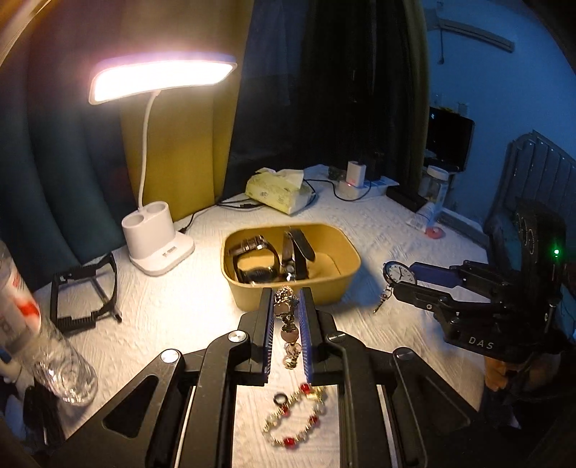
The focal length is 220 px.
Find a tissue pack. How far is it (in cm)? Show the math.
Position in the image: (279, 191)
Endpoints: (254, 174), (312, 200)
Size in pixels = √((312 − 254)² + (200 − 174)²) = 64 px
True size ≈ 13.7 cm
Distance from the camera = focal length × true size ÷ size in pixels = 220 × 13.7 ÷ 64 = 47.1 cm
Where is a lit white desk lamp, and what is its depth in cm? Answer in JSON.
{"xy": [158, 248], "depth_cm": 32.1}
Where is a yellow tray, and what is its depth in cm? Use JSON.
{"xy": [252, 292], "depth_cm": 22.5}
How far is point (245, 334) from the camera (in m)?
0.079
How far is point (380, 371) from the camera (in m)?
0.062
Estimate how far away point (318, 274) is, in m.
0.307
